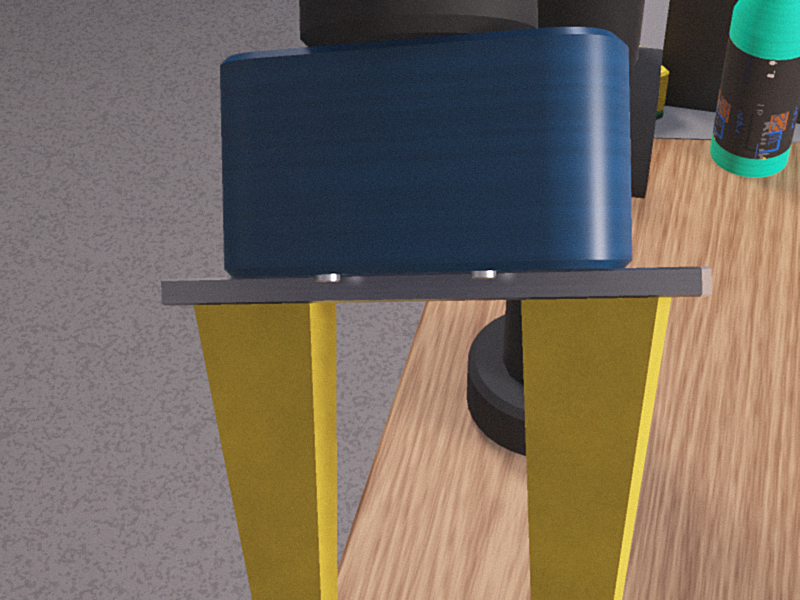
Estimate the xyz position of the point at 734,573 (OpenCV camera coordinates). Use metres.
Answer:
(0.166, 0.136, 0.728)

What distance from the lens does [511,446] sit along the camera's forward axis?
77.9 cm

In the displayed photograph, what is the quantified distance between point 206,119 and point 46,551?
2.514 feet

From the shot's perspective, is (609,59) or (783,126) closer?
(609,59)

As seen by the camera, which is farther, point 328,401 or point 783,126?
point 783,126

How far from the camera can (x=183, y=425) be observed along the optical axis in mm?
1664

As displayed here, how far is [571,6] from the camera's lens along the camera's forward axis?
61.5 centimetres

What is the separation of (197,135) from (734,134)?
48.67 inches

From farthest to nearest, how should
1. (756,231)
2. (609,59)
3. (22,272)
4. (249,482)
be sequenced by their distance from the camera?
(22,272), (756,231), (249,482), (609,59)

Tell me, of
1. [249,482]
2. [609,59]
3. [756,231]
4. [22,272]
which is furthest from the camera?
[22,272]

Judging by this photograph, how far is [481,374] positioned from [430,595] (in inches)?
4.92

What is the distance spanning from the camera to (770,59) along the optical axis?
89.3 centimetres

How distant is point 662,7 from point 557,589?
0.869 meters

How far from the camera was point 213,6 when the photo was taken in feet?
7.574

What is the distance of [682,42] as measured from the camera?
38.45 inches

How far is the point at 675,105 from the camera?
101.1 cm

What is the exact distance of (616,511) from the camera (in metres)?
0.294

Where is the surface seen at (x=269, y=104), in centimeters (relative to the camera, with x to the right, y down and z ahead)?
(-2.7, -4.1, 30.6)

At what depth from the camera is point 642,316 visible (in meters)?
0.290

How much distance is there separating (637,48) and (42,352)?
123.8 cm

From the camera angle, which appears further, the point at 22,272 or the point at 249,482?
the point at 22,272

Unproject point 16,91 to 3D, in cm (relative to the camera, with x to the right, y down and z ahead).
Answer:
(-56.1, -30.5, 214.4)

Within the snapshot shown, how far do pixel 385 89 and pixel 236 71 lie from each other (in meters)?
0.034
